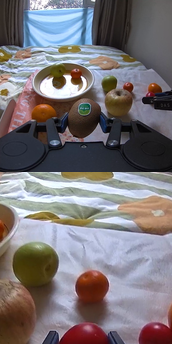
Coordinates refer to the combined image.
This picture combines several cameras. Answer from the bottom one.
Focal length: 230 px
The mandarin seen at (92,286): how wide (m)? about 0.036 m
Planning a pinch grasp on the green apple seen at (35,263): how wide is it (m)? about 0.054 m
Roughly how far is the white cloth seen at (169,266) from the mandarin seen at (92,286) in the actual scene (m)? about 0.128 m
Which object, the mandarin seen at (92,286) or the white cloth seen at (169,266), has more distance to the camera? the white cloth
